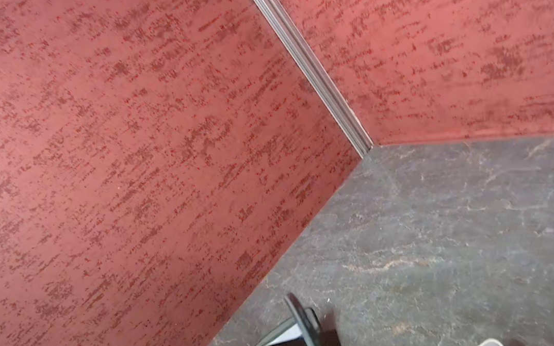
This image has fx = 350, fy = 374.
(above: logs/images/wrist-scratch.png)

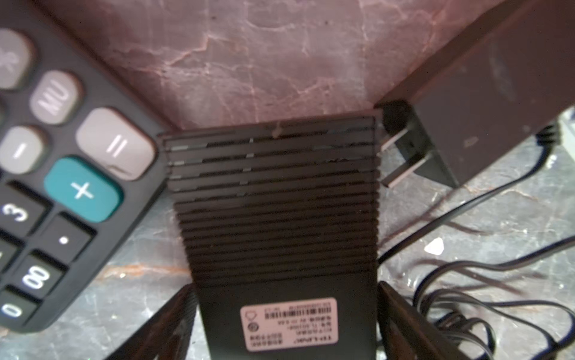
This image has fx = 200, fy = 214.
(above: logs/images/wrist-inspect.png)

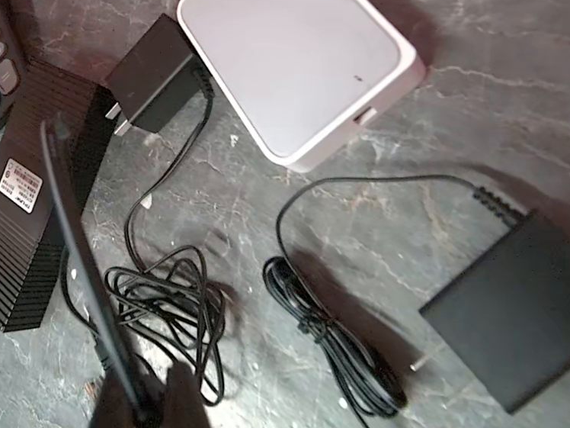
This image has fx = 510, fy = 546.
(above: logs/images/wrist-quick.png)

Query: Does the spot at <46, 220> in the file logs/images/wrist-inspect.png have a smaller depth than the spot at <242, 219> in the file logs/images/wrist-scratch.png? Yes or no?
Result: Yes.
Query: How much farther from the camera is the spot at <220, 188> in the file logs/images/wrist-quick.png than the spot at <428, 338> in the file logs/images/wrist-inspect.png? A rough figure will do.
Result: 197 mm.
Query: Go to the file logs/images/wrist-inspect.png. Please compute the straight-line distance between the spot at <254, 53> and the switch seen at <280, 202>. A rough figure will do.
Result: 56 mm.
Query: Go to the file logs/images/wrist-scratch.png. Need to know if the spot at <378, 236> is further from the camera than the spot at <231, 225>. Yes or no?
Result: No.
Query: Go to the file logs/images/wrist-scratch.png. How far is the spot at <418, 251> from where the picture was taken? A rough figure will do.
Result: 496 mm.
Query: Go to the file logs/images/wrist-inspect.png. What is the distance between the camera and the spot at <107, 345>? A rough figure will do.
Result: 111 mm.
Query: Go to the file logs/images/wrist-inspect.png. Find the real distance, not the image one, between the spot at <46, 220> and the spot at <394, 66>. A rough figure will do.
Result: 147 mm.
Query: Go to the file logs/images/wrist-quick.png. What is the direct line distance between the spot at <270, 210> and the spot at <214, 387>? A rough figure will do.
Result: 79 mm.
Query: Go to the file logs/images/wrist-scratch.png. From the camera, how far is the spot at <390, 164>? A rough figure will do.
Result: 748 mm.
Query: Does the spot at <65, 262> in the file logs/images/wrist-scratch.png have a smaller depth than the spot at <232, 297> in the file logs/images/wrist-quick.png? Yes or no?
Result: No.
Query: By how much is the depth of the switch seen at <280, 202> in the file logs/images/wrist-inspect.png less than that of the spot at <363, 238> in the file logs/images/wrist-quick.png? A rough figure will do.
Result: 169 mm.
